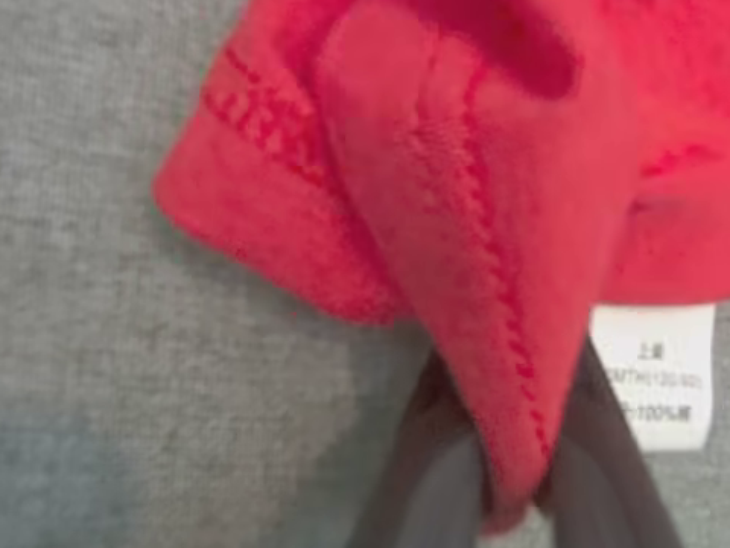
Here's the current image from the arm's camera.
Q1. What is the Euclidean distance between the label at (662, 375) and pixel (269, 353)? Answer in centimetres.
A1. 6.1

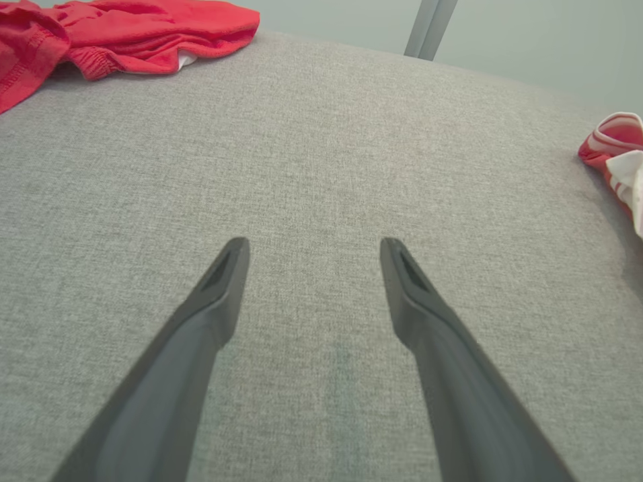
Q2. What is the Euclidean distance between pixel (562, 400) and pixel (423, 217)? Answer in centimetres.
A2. 10.7

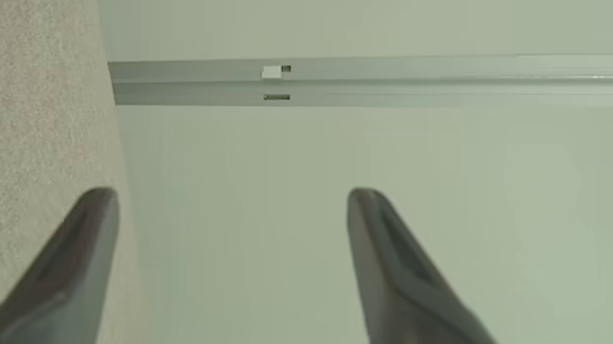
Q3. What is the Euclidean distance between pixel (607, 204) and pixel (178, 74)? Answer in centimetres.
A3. 60.2

